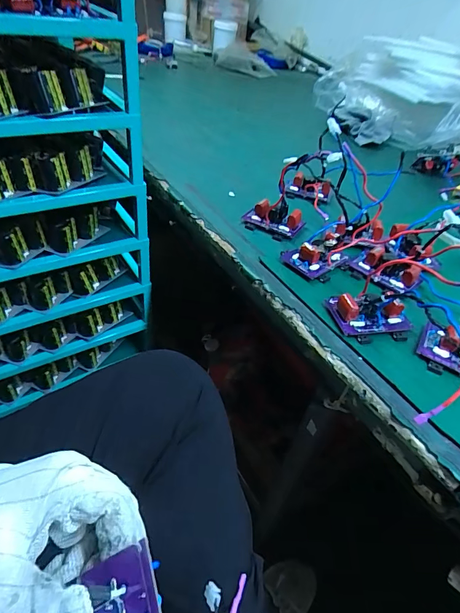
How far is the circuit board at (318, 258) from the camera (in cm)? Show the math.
Opposite edges: (282, 263), (338, 235)
Physical span ≈ 9.3 cm
Apparent span = √((338 - 282)² + (263 - 235)²) = 63 px
Focal length ≈ 370 px
Distance from the camera = focal length × physical span / apparent span = 370 × 9.3 / 63 = 54.6 cm
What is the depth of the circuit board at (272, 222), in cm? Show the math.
Opposite edges: (250, 209), (301, 228)
Physical span ≈ 9.2 cm
Apparent span = √((301 - 250)² + (228 - 209)²) = 54 px
Distance from the camera = focal length × physical span / apparent span = 370 × 9.2 / 54 = 63.0 cm
